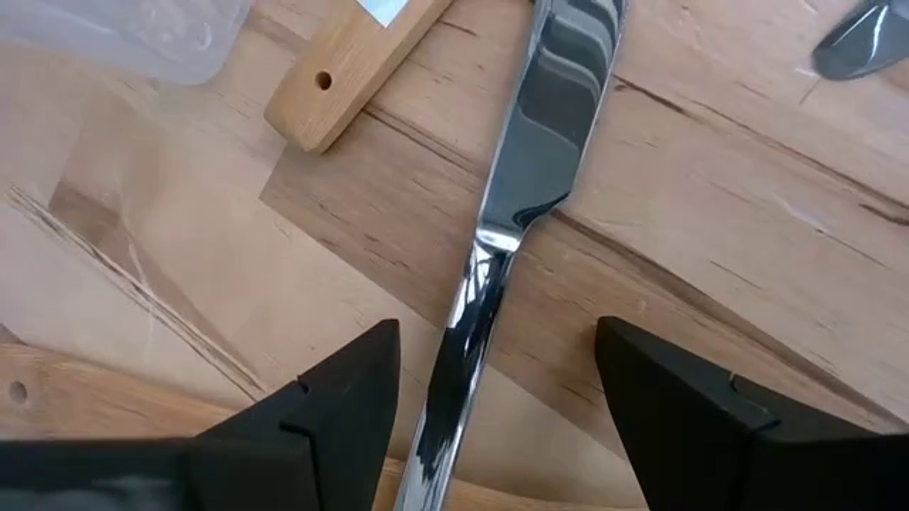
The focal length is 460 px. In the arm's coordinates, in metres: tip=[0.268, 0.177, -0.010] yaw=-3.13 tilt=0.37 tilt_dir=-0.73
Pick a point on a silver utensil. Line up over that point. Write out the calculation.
Silver utensil: pixel (867, 44)
Spot straight below the gripper: (505, 333)
Error right in the picture: about 0.069 m
Error up in the picture: about 0.062 m
Picture right, in the arm's axes = (cos(yaw), sin(yaw)) = (cos(-3.13), sin(-3.13)) = (-1.000, -0.012)
Picture up, in the arm's axes = (-sin(yaw), cos(yaw)) = (0.012, -1.000)
Move = error right * picture right + error up * picture up = 0.069 * (-1.000, -0.012) + 0.062 * (0.012, -1.000) = (-0.068, -0.063) m
New position = tip + move = (0.268, 0.177) + (-0.068, -0.063) = (0.200, 0.114) m
Length of the move = sqrt((-0.068)^2 + (-0.063)^2) = 0.093 m
Already lined up (within 0.02 m)? 0.093 >= 0.02, so no
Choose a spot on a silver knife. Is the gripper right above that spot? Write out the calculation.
Silver knife: pixel (550, 118)
Spot straight below the gripper: (505, 333)
Error right in the picture: about 0.010 m
Error up in the picture: about 0.050 m
Picture right, in the arm's axes = (cos(yaw), sin(yaw)) = (cos(-3.13), sin(-3.13)) = (-1.000, -0.012)
Picture up, in the arm's axes = (-sin(yaw), cos(yaw)) = (0.012, -1.000)
Move = error right * picture right + error up * picture up = 0.010 * (-1.000, -0.012) + 0.050 * (0.012, -1.000) = (-0.009, -0.050) m
New position = tip + move = (0.268, 0.177) + (-0.009, -0.050) = (0.259, 0.127) m
Length of the move = sqrt((-0.009)^2 + (-0.050)^2) = 0.051 m
Lined up (within 0.02 m)? 0.051 >= 0.02, so no
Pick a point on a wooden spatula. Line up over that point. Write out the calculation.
Wooden spatula: pixel (348, 61)
Spot straight below the gripper: (505, 333)
Error right in the picture: about -0.038 m
Error up in the picture: about 0.064 m
Picture right, in the arm's axes = (cos(yaw), sin(yaw)) = (cos(-3.13), sin(-3.13)) = (-1.000, -0.012)
Picture up, in the arm's axes = (-sin(yaw), cos(yaw)) = (0.012, -1.000)
Move = error right * picture right + error up * picture up = -0.038 * (-1.000, -0.012) + 0.064 * (0.012, -1.000) = (0.039, -0.064) m
New position = tip + move = (0.268, 0.177) + (0.039, -0.064) = (0.307, 0.113) m
Length of the move = sqrt(0.039^2 + (-0.064)^2) = 0.075 m
Already lined up (within 0.02 m)? 0.075 >= 0.02, so no
